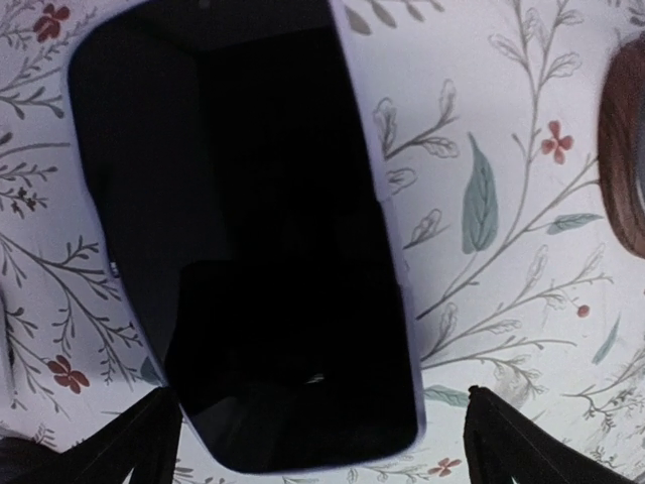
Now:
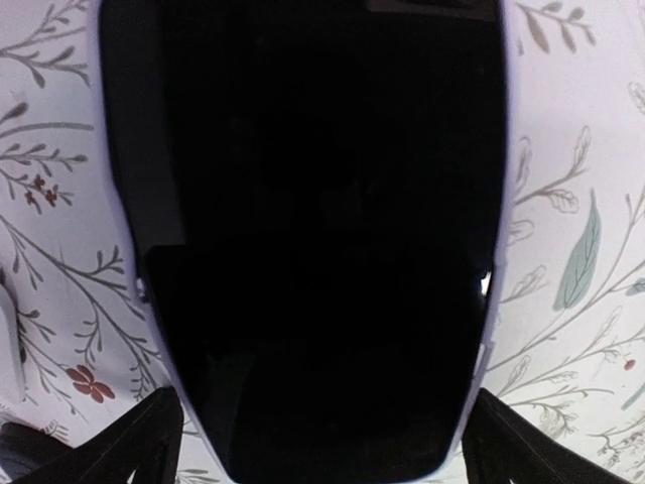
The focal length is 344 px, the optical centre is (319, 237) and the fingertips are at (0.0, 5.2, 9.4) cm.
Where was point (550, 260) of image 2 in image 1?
[443, 203]
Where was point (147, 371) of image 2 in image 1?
[112, 350]
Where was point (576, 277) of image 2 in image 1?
[479, 219]
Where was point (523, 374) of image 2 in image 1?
[454, 324]
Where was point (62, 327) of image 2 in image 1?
[43, 319]
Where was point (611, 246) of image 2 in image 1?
[510, 185]
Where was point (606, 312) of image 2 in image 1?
[529, 252]
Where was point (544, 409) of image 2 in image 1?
[496, 365]
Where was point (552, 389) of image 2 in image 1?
[496, 341]
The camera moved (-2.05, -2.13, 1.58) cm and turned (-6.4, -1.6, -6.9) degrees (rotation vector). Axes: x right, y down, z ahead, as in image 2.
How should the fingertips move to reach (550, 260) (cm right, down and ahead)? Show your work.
In image 1: (443, 203)
Lens distortion: too large to triangulate
Estimated depth ≈ 7.5 cm
Right of the camera ≈ 6.0 cm
Down from the camera ≈ 0.6 cm
Offset = (right, down, depth) - fingertips = (6.0, 0.6, 7.5) - (0.0, 5.2, 9.4) = (6.0, -4.6, -1.9) cm
Would the fingertips close on that exact spot? no
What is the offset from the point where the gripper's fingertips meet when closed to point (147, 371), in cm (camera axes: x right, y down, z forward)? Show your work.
In image 1: (112, 350)
Lens distortion: noticeable, but triangulation still works here
Corrected for the turn = (112, 350) rotated by (6.4, 1.6, 6.9) degrees = (121, 284)
Disparity in y = 284 - 371 = -87 px
Pixels from centre = 284 - 237 = 47 px
Depth = (focal length × move down - pixels from centre × move ahead) / disparity = (344 × (-2.13) - 47 × 1.58) / (-87) = (-732.72 - 74.26) / (-87) = -806.98 / (-87) = 9.3 cm
Right of the camera ≈ -5.4 cm
Down from the camera ≈ 4.2 cm
Offset = (right, down, depth) - fingertips = (-5.4, 4.2, 9.3) - (0.0, 5.2, 9.4) = (-5.4, -1.0, -0.1) cm
Would the fingertips close on that exact spot? no
